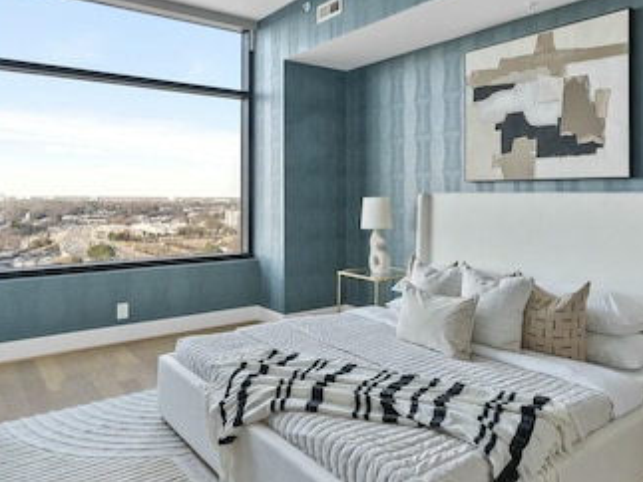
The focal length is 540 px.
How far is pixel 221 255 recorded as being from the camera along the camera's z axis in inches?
208

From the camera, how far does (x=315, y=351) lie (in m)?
2.75

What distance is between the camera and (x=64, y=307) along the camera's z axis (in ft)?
14.6

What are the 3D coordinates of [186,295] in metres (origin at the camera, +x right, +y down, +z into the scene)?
(-1.18, 0.46, 4.97)

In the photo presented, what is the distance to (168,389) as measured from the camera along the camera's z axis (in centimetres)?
298

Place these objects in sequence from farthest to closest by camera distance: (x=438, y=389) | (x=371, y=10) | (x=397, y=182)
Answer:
(x=397, y=182), (x=371, y=10), (x=438, y=389)

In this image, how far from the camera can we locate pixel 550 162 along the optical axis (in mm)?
3296

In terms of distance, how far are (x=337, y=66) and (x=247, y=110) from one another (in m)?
1.00

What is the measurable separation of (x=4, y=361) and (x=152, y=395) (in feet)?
4.82

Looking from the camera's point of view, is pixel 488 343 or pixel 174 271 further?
pixel 174 271

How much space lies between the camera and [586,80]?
304cm

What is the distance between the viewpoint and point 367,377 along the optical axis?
2.30 m

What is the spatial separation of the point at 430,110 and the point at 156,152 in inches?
95.4

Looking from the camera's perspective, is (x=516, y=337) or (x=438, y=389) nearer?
(x=438, y=389)

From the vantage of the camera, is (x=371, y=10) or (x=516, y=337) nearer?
(x=516, y=337)

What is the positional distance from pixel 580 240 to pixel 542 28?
140cm

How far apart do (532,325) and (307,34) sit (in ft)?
9.84

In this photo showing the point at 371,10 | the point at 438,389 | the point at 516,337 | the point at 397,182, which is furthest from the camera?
the point at 397,182

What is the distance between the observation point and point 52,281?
14.4 ft

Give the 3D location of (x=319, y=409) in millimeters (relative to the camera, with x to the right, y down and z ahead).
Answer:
(4, 614, 2065)

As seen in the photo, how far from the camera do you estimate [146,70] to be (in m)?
4.68

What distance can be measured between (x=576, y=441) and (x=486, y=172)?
214 centimetres

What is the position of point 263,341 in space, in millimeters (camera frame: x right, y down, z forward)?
(-293, 521, 2960)
